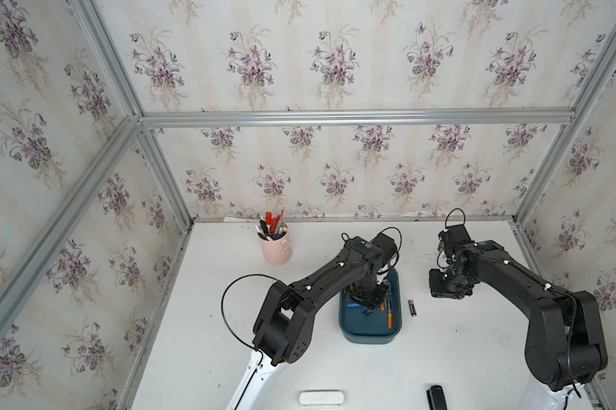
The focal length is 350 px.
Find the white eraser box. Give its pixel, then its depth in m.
(315, 398), 0.809 m
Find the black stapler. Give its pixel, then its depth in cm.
(438, 404), 80.7 cm
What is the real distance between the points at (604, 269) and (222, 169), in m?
1.13
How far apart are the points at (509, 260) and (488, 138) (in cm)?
56.1
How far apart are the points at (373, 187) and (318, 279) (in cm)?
61.7
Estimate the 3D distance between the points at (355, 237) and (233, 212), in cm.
64.0
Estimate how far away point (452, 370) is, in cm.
89.6
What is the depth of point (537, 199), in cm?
118.1
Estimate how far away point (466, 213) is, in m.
1.26
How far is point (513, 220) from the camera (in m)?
1.26
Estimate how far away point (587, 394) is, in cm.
87.1
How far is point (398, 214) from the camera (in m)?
1.26
